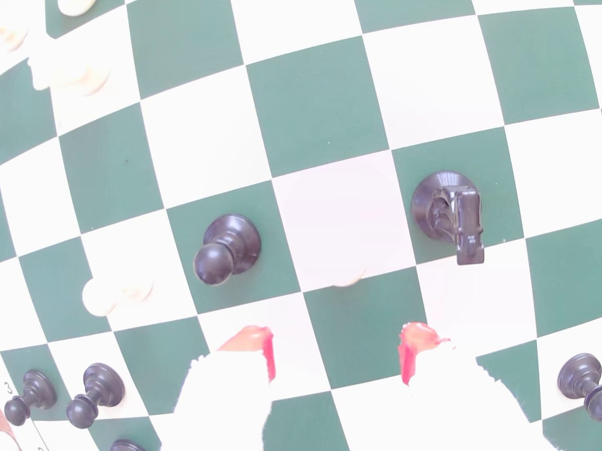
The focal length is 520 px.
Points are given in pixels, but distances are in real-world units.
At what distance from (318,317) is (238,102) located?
0.073 metres

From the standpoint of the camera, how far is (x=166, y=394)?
17.8cm

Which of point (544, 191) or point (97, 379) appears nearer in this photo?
point (544, 191)

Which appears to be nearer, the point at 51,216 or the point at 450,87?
the point at 450,87

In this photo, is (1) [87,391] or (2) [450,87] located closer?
(2) [450,87]

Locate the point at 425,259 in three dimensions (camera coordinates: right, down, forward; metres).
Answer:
(0.039, 0.011, 0.159)

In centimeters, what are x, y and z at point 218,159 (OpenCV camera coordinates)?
(-2.6, -2.1, 15.9)

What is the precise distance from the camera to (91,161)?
163 mm

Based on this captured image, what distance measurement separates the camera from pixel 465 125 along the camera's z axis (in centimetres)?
14.9

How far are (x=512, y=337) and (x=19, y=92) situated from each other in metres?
0.204

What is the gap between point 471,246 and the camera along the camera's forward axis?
0.120 meters

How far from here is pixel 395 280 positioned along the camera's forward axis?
161mm

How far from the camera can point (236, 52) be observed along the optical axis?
151mm

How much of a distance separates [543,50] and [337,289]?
104 millimetres

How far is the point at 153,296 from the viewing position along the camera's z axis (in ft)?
0.559

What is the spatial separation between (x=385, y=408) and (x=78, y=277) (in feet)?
0.397

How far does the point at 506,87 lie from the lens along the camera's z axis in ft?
0.477

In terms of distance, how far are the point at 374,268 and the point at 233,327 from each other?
51 mm

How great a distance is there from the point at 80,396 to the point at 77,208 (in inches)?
2.67

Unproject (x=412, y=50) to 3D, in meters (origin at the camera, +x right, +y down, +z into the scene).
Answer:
(0.033, -0.054, 0.146)

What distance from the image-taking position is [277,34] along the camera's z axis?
149mm
